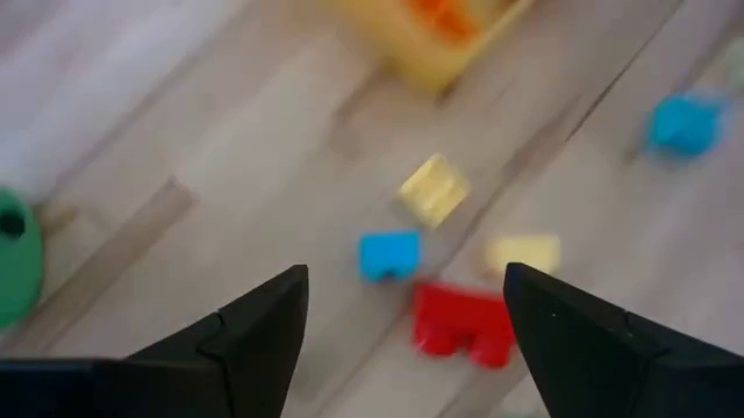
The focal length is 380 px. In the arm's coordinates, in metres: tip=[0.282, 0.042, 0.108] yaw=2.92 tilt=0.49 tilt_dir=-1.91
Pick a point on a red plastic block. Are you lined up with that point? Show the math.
Red plastic block: at (466, 322)
Spot straight below the gripper: (383, 272)
Error right in the image ~ 0.045 m
Error up in the image ~ -0.027 m
Image right, in the arm's axes = (cos(yaw), sin(yaw)) = (cos(2.92), sin(2.92)) = (-0.976, 0.220)
Image up, in the arm's axes = (-sin(yaw), cos(yaw)) = (-0.220, -0.976)
Move = error right * image right + error up * image up = 0.045 * (-0.976, 0.220) + (-0.027) * (-0.220, -0.976) = (-0.038, 0.036) m
New position = tip + move = (0.282, 0.042) + (-0.038, 0.036) = (0.244, 0.078) m
Distance to move = sqrt((-0.038)**2 + 0.036**2) = 0.052 m
Lined up (within 0.02 m)? 0.052 >= 0.02, so no
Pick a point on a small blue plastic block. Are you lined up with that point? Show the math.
Small blue plastic block: at (390, 252)
Spot straight below the gripper: (383, 272)
Error right in the image ~ 0.004 m
Error up in the image ~ 0.011 m
Image right, in the arm's axes = (cos(yaw), sin(yaw)) = (cos(2.92), sin(2.92)) = (-0.976, 0.220)
Image up, in the arm's axes = (-sin(yaw), cos(yaw)) = (-0.220, -0.976)
Move = error right * image right + error up * image up = 0.004 * (-0.976, 0.220) + 0.011 * (-0.220, -0.976) = (-0.006, -0.010) m
New position = tip + move = (0.282, 0.042) + (-0.006, -0.010) = (0.276, 0.032) m
Distance to move = sqrt((-0.006)**2 + (-0.010)**2) = 0.012 m
Lined up (within 0.02 m)? 0.012 < 0.02, so yes
